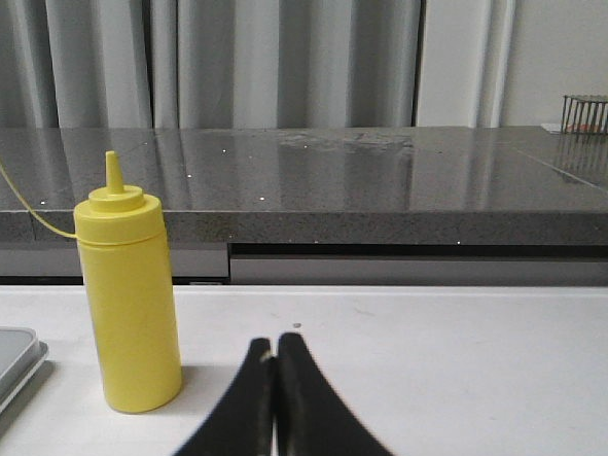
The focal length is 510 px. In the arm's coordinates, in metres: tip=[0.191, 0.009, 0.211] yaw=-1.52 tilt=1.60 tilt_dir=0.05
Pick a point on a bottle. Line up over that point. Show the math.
Bottle: at (133, 299)
Where the gripper would land: below the picture
Error right in the picture ~ -0.111 m
Error up in the picture ~ 0.230 m
Picture right, in the arm's axes = (cos(yaw), sin(yaw)) = (cos(-1.52), sin(-1.52)) = (0.051, -0.999)
Picture up, in the arm's axes = (-sin(yaw), cos(yaw)) = (0.999, 0.051)
Move = error right * picture right + error up * picture up = -0.111 * (0.051, -0.999) + 0.230 * (0.999, 0.051) = (0.224, 0.123) m
New position = tip + move = (0.191, 0.009) + (0.224, 0.123) = (0.415, 0.132) m
Distance to move = sqrt(0.224**2 + 0.123**2) = 0.256 m
Lined up to begin with (within 0.02 m)? 0.256 >= 0.02, so no
